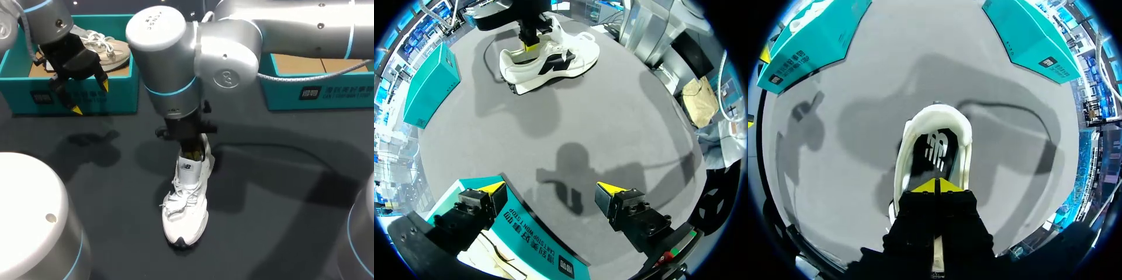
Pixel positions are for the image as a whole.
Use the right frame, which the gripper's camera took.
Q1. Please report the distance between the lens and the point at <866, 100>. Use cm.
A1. 18.8cm

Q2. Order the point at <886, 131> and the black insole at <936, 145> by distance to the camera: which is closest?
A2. The black insole at <936, 145>

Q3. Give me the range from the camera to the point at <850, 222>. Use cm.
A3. 16.7cm

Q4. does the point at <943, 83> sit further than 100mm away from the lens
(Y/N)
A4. Y

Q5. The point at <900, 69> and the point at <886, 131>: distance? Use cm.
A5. 11.9cm

